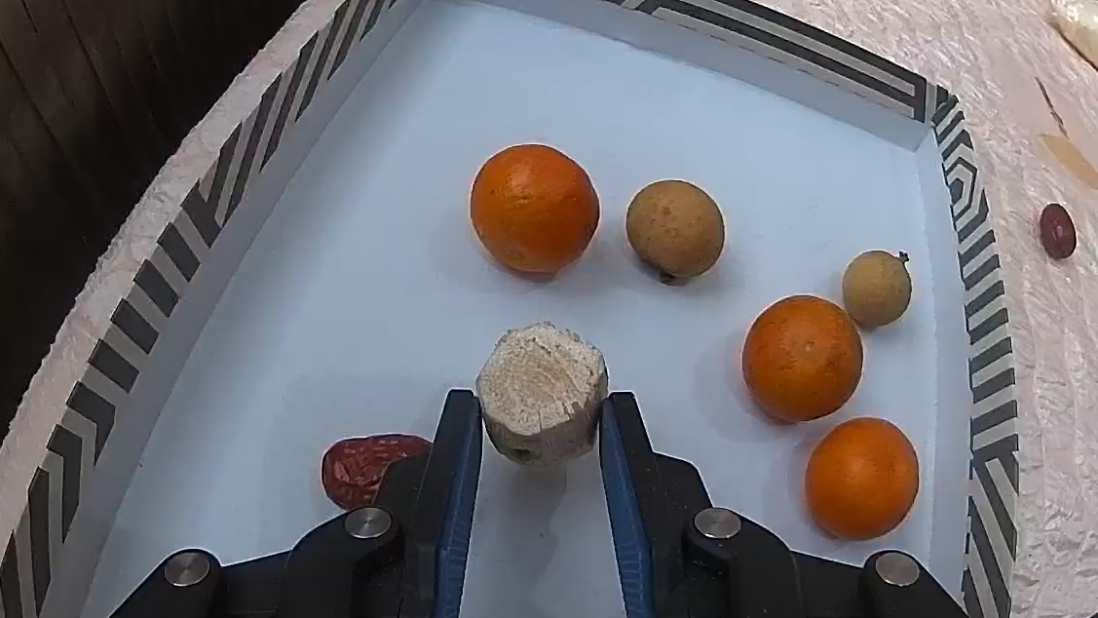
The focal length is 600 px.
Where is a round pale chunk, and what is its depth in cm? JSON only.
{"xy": [543, 394], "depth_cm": 11.4}
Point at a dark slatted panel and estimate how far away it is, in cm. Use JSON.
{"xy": [58, 23], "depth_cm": 21.5}
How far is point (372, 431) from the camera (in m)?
0.139
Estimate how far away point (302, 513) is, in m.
0.126
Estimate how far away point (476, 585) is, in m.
0.123
